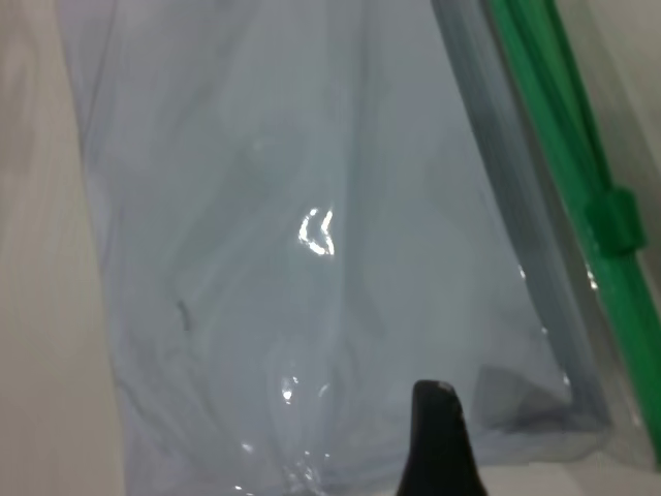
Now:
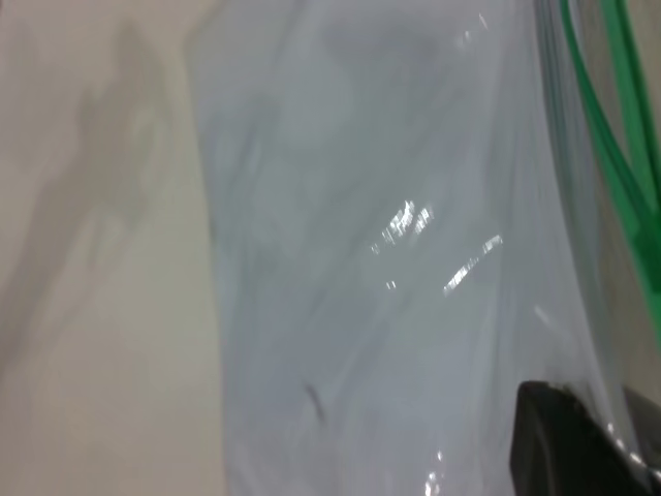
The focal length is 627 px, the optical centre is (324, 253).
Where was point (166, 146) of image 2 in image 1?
[38, 59]
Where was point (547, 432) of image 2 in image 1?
on the gripper
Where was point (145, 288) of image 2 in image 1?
[50, 209]
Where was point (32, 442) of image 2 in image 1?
out of view
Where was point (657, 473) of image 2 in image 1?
on the gripper
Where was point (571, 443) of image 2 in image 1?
on the gripper
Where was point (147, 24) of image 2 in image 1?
out of view
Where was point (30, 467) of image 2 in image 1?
out of view
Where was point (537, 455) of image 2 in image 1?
on the gripper
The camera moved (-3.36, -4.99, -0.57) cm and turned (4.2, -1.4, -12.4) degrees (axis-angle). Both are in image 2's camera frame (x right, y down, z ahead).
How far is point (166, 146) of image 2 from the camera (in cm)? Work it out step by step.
Same point in image 1: (38, 59)
Lens distortion: small
With the camera's turn undone = (38, 59) rotated by (-4.2, 1.4, 12.4) degrees = (104, 57)
Shift in y = 57 - 146 = -89 px
Pixels from centre = 57 - 253 = -196 px
Depth = (focal length * move down - pixels from centre * move ahead) / shift = (627 * (-4.99) - (-196) * (-0.57)) / (-89) = (-3128.73 - 111.72) / (-89) = -3240.45 / (-89) = 36.4 cm
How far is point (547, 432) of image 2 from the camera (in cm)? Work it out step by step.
Same point in image 1: it moves with the camera, so can't triangulate
Depth by eye ≈ 10.3 cm
